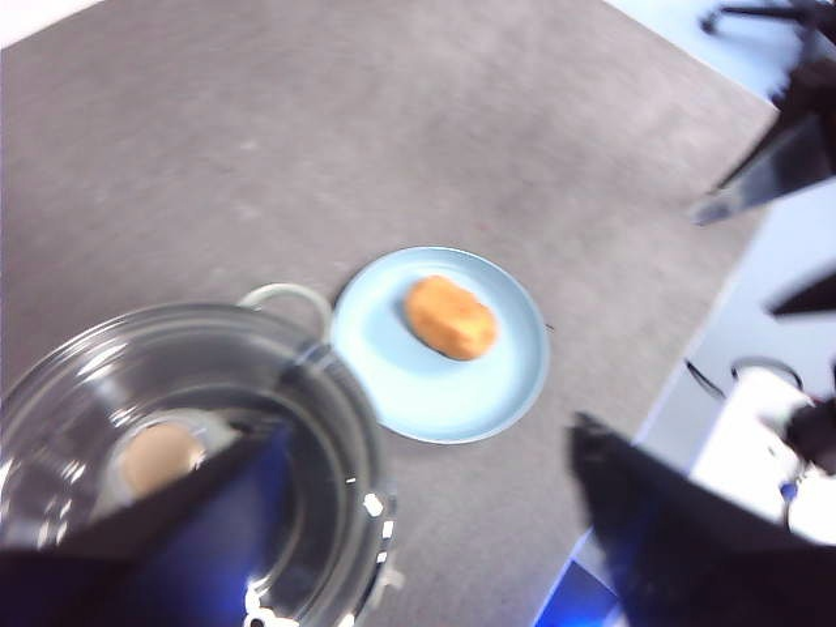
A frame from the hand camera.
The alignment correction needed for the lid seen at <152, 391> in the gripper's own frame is 19 centimeters left and 12 centimeters down.
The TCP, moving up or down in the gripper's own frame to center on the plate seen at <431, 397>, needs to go 19 centimeters down.
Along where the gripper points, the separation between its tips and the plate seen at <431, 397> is 37 centimeters.
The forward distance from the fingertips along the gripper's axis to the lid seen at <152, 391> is 25 centimeters.
